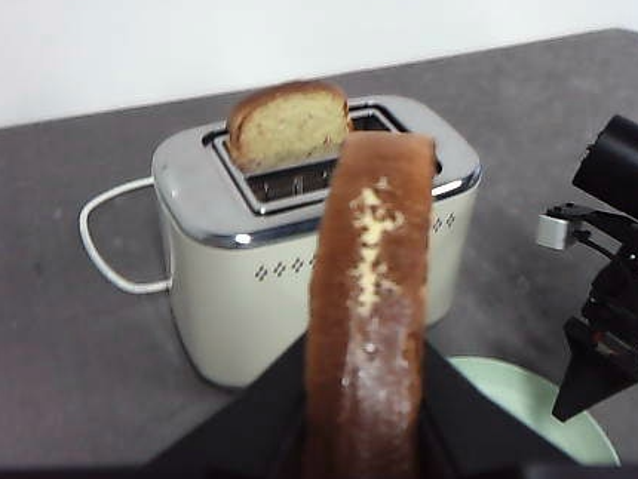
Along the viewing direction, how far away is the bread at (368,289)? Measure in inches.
3.5

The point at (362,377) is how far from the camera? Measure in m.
0.088

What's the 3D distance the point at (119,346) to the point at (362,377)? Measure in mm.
558

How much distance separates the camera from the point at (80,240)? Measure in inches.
27.9

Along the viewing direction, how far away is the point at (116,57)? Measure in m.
0.865

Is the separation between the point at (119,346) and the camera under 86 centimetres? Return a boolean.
true

